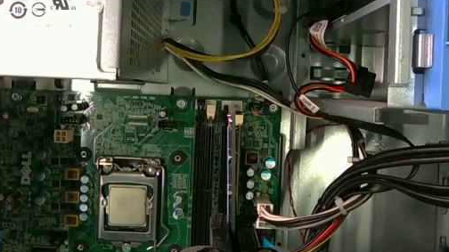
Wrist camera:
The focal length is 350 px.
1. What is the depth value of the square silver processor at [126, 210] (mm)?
274mm
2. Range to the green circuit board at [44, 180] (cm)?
28.0cm
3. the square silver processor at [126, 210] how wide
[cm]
3.0cm
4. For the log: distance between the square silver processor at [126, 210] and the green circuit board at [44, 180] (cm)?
7.1cm
